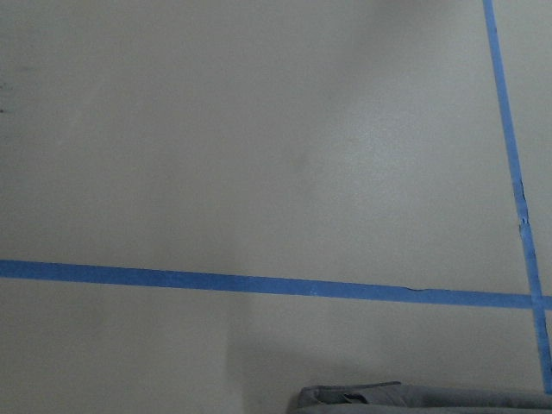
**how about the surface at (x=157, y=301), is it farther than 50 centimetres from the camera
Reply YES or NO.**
NO

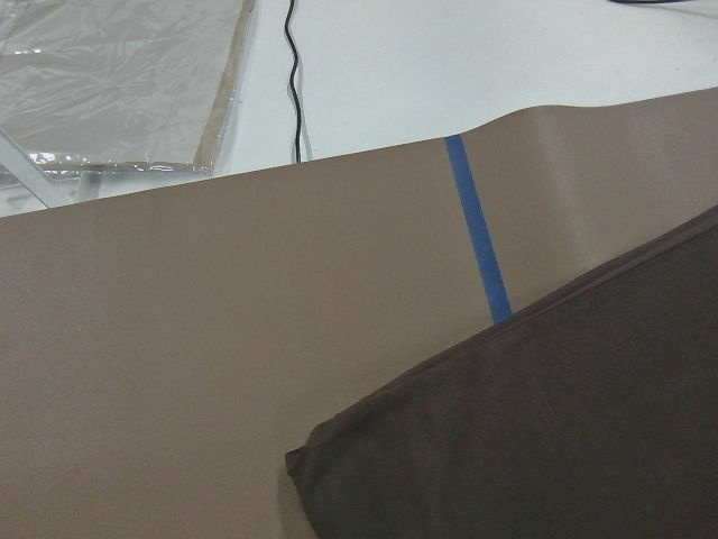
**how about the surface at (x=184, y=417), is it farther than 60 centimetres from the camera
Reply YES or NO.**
NO

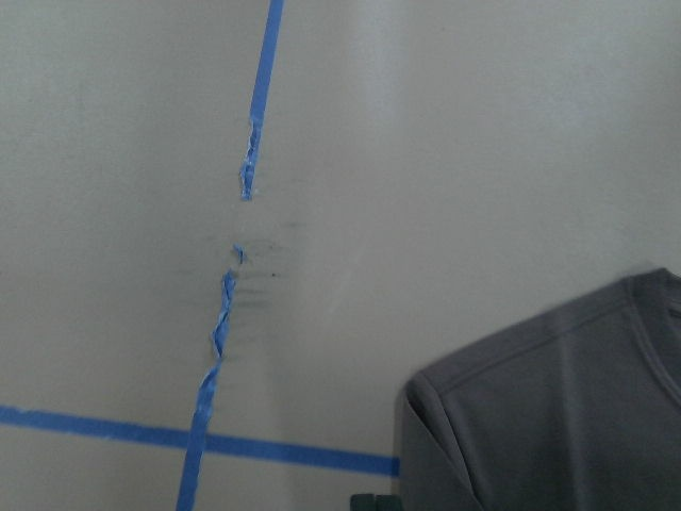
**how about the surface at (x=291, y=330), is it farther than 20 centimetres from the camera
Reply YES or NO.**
YES

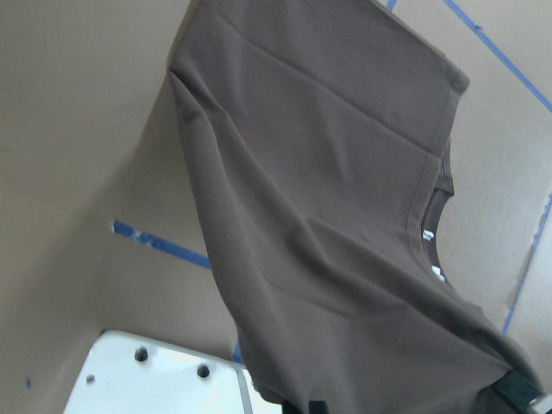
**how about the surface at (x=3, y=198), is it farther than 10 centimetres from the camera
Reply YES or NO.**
YES

